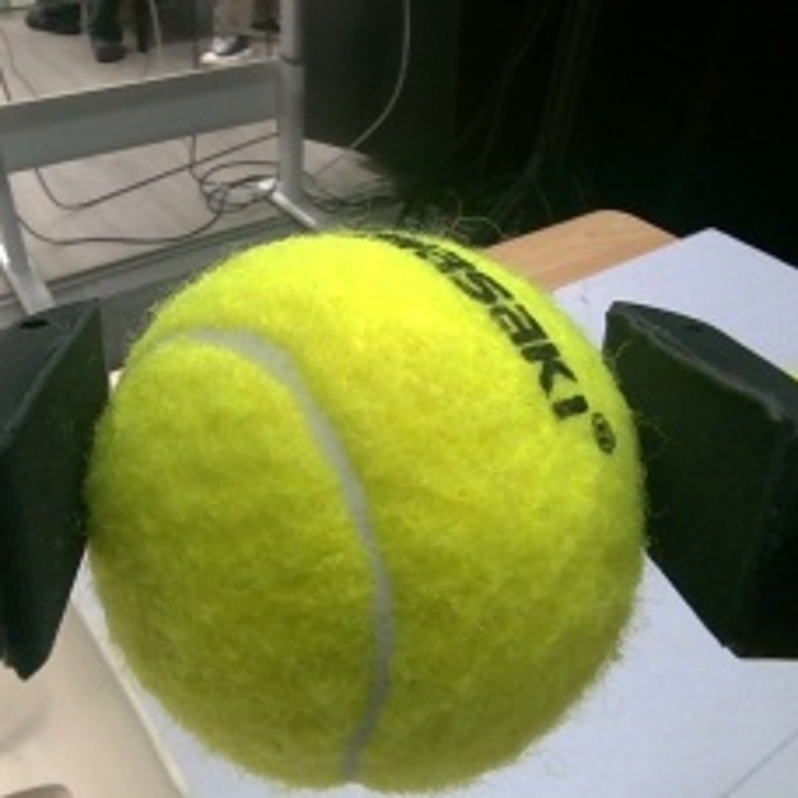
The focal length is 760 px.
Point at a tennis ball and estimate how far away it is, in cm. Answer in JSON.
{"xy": [369, 498], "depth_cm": 7.9}
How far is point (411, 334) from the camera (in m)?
0.082
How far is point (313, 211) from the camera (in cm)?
210.9
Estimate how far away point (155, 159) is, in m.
2.464
